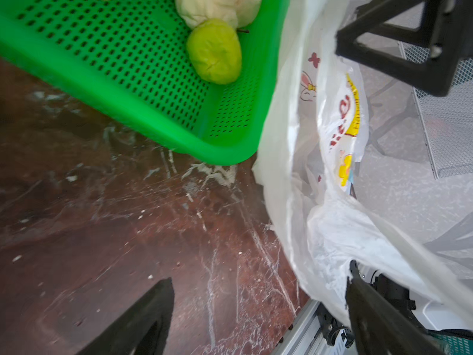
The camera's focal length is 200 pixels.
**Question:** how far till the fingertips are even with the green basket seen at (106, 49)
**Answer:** 7.3 in along the approach axis.

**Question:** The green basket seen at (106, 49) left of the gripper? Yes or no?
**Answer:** yes

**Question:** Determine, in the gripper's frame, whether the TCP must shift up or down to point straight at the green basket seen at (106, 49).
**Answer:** Move up.

